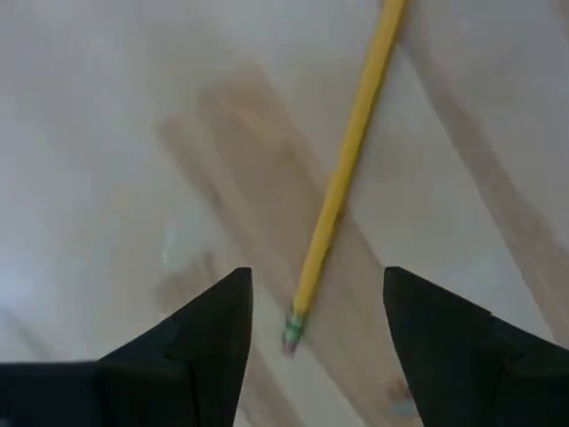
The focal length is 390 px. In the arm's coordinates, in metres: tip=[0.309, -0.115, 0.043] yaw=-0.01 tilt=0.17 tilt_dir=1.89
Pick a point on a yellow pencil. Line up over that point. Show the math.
Yellow pencil: pixel (343, 178)
Where the gripper would land: (316, 249)
Offset right in the image: about 0.009 m
Offset up in the image: about 0.027 m
Image right, in the arm's axes = (cos(yaw), sin(yaw)) = (cos(-0.01), sin(-0.01)) = (1.000, -0.010)
Image up, in the arm's axes = (-sin(yaw), cos(yaw)) = (0.010, 1.000)
Move = offset right * image right + offset up * image up = 0.009 * (1.000, -0.010) + 0.027 * (0.010, 1.000) = (0.009, 0.027) m
Target = tip + move = (0.309, -0.115) + (0.009, 0.027) = (0.318, -0.088) m
Length of the move = sqrt(0.009^2 + 0.027^2) = 0.028 m
Lined up before the move (within 0.02 m)? 0.028 >= 0.02, so no
